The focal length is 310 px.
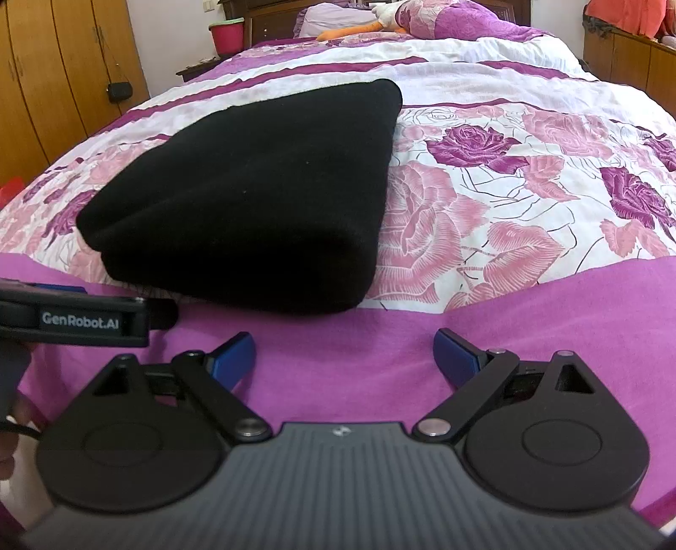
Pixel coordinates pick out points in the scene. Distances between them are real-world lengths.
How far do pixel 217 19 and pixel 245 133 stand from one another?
95.64 inches

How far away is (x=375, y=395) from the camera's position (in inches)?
5.02

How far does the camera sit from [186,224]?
0.136 metres

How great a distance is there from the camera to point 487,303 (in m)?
0.146

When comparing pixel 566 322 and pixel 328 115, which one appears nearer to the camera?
pixel 566 322

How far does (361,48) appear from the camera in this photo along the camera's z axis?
70.0cm

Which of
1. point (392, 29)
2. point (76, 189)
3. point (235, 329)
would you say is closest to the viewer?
point (235, 329)

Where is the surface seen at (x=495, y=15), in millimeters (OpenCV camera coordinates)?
(567, -913, 795)

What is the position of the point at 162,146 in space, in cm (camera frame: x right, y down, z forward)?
(-13.2, -8.5, 19.3)

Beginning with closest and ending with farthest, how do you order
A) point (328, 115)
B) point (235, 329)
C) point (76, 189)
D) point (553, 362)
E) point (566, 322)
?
point (553, 362), point (566, 322), point (235, 329), point (328, 115), point (76, 189)

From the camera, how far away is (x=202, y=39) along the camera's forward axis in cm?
179.6

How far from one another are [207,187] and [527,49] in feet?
2.956

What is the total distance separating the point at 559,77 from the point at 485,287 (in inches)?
23.08

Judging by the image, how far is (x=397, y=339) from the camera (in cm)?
14.6

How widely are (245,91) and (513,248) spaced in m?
0.494

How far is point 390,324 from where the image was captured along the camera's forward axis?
0.496 ft

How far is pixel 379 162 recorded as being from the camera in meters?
0.157

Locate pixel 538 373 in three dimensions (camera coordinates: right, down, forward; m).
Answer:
(0.058, 0.033, 0.076)

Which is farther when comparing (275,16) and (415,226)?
(275,16)

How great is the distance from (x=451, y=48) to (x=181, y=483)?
83.9cm

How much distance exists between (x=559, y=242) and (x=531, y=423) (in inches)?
5.65

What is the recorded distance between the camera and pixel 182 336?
0.154 metres

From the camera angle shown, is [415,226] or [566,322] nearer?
[566,322]
